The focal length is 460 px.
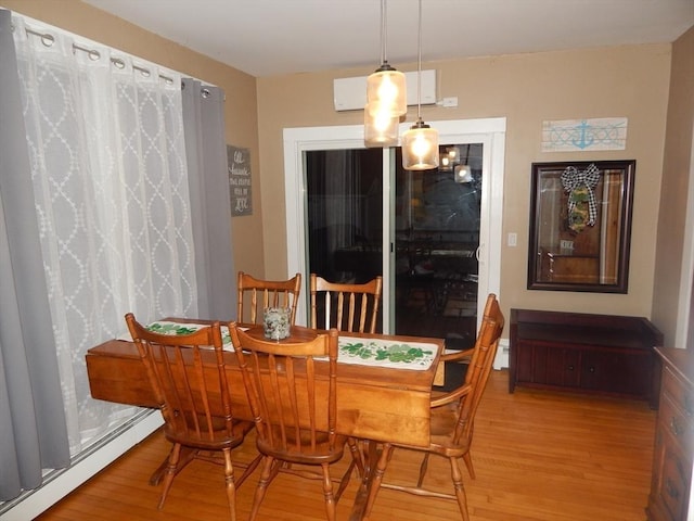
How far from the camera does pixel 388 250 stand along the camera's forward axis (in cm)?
398

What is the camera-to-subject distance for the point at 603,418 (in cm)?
299

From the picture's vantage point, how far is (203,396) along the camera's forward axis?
6.07ft

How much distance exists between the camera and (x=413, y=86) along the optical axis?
11.4ft

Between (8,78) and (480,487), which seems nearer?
(8,78)

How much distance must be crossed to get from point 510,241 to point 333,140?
5.57ft

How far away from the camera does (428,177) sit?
3797 millimetres

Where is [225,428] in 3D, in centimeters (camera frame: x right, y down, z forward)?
(-55, 76, 207)

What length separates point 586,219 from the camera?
345cm

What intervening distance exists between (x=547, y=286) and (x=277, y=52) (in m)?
2.70

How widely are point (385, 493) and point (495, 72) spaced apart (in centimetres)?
301

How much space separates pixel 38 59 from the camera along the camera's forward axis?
2037mm

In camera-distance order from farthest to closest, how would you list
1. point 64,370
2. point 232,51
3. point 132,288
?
point 232,51 → point 132,288 → point 64,370

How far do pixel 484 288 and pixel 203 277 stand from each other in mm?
2207

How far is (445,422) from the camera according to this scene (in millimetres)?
2109

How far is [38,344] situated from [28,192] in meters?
0.66

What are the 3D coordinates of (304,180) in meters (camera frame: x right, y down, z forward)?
(-0.39, -0.72, 4.13)

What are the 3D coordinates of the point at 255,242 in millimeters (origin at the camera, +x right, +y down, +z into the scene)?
(-809, -158, 4023)

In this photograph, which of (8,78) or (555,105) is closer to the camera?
(8,78)

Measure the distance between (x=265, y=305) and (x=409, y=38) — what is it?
198cm

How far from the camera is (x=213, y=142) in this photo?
3145mm

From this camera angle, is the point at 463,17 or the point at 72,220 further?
the point at 463,17

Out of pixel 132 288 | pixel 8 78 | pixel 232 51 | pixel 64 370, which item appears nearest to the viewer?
pixel 8 78
